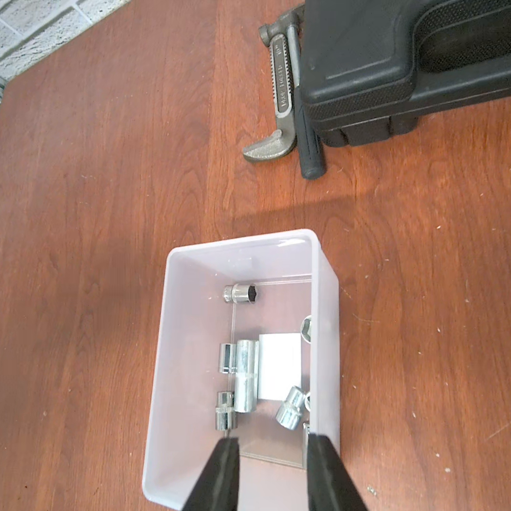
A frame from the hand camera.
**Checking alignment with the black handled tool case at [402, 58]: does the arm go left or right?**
Right.

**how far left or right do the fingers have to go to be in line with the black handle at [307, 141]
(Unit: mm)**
Right: 24 millimetres.

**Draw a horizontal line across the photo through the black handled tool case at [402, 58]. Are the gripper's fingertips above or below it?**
Below.

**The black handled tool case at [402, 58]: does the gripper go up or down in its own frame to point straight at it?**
Up.

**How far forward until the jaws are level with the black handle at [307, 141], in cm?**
Approximately 21.9 centimetres.

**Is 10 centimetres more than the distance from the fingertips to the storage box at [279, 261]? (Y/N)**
N.

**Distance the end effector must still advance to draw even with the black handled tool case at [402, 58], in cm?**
Approximately 15.5 centimetres.

